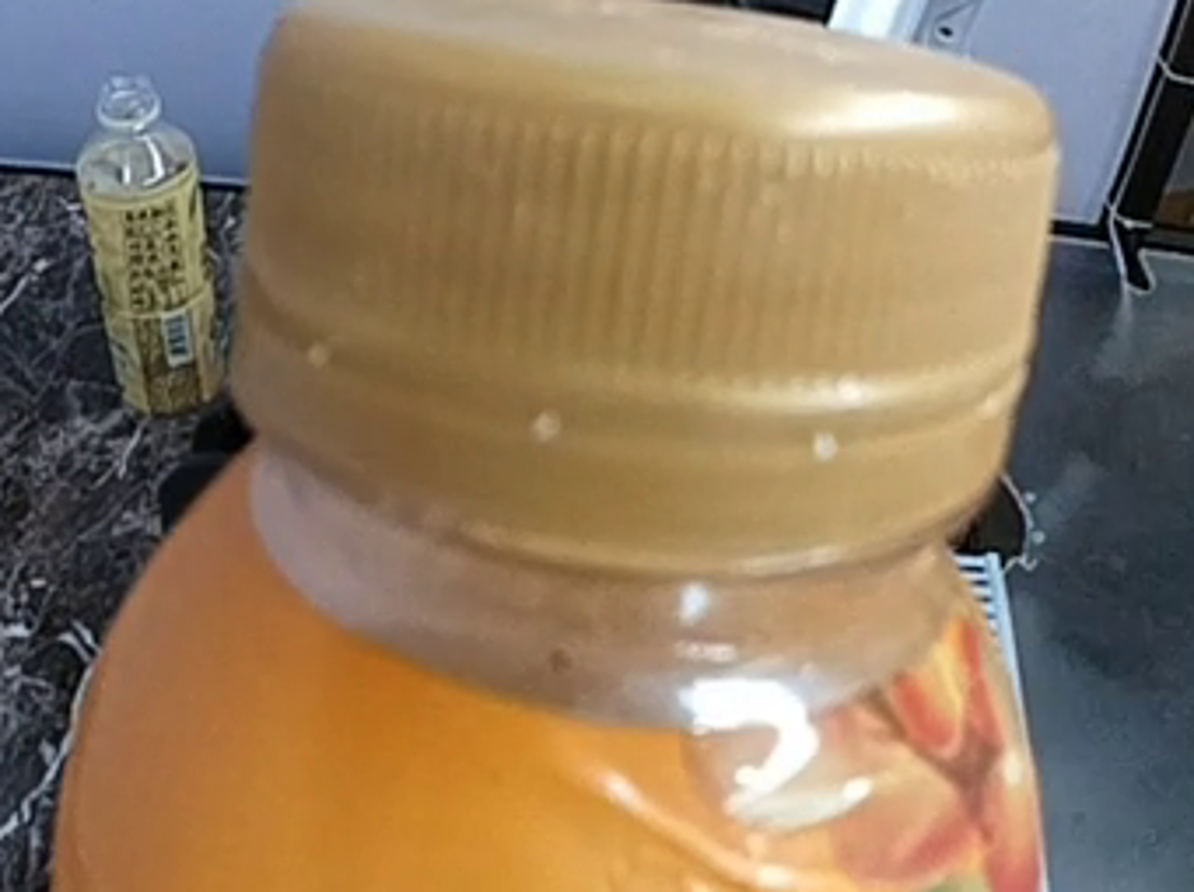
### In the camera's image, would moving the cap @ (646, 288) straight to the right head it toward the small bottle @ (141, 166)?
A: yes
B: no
B

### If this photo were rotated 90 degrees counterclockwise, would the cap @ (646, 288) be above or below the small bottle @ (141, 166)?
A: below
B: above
B

